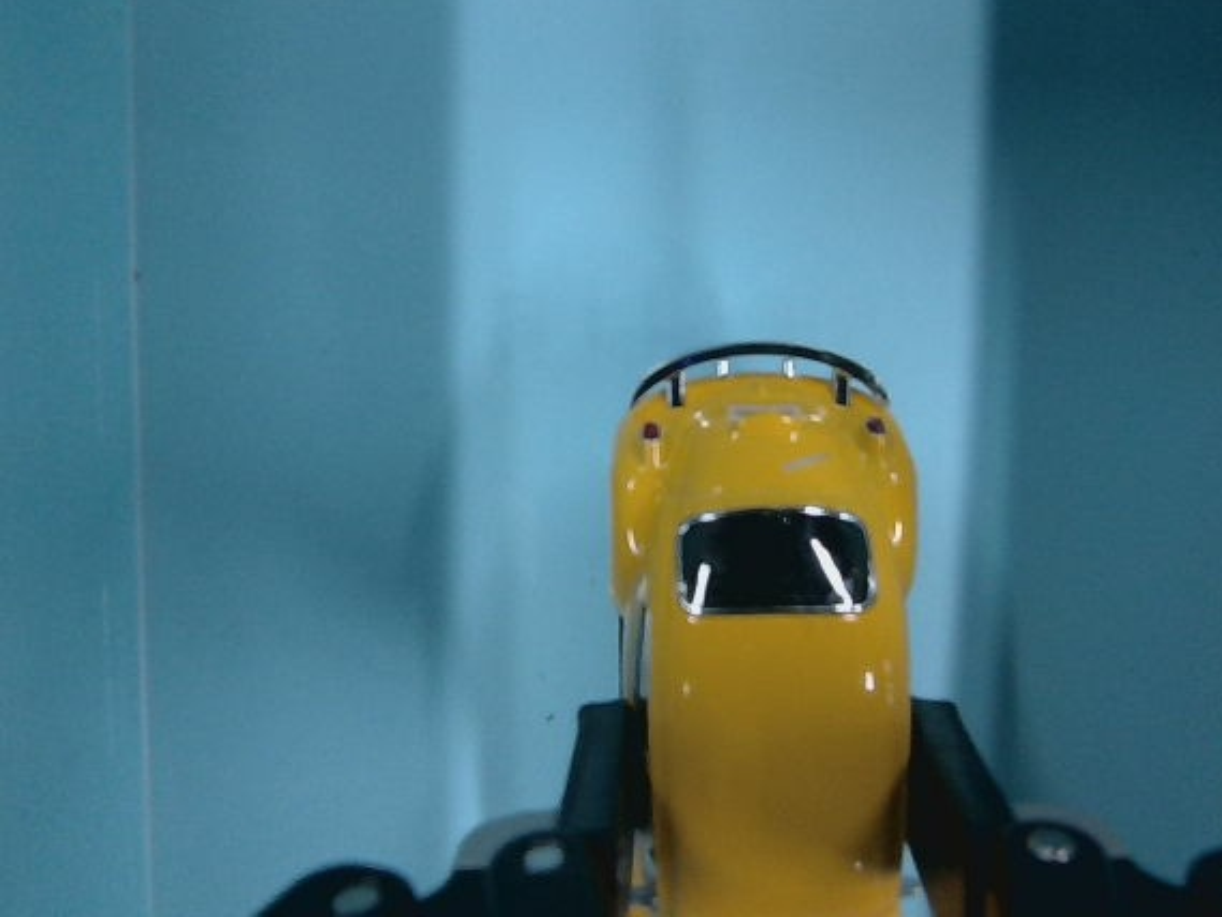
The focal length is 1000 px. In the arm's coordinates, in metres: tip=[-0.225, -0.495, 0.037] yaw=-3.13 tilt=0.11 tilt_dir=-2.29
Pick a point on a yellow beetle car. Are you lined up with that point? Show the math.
Yellow beetle car: pixel (765, 475)
Going straight down, the gripper lands at: (765, 761)
Error right in the image ~ -0.001 m
Error up in the image ~ 0.048 m
Image right, in the arm's axes = (cos(yaw), sin(yaw)) = (cos(-3.13), sin(-3.13)) = (-1.000, -0.012)
Image up, in the arm's axes = (-sin(yaw), cos(yaw)) = (0.012, -1.000)
Move = error right * image right + error up * image up = -0.001 * (-1.000, -0.012) + 0.048 * (0.012, -1.000) = (0.002, -0.048) m
Target = tip + move = (-0.225, -0.495) + (0.002, -0.048) = (-0.223, -0.543) m
Distance to move = sqrt(0.002**2 + (-0.048)**2) = 0.048 m
Lined up (within 0.02 m)? 0.048 >= 0.02, so no
